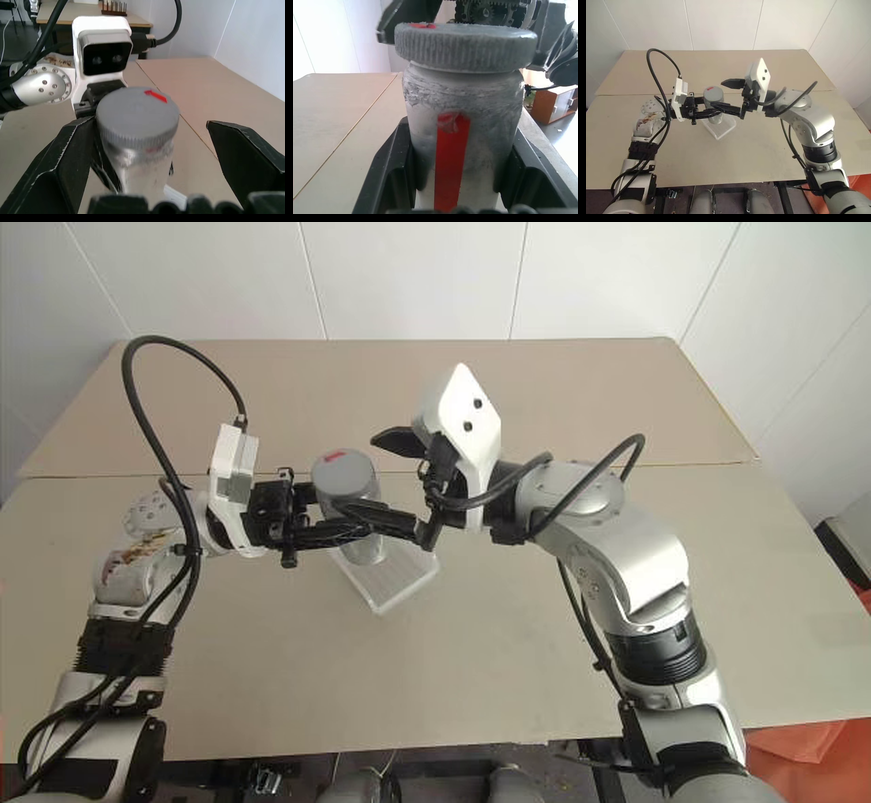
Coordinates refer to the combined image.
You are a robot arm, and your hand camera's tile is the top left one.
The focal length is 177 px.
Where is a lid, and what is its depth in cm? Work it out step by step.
Pixel: (137, 115)
Endpoints: (96, 117), (179, 117)
Size in pixels = 179 - 96 = 83 px
Physical size ~ 4.6 cm
Distance from the camera = focal length * physical size / size in pixels = 177 * 4.6 / 83 = 9.8 cm
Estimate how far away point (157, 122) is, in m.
0.10
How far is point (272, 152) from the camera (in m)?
0.06
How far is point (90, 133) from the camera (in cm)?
9.0
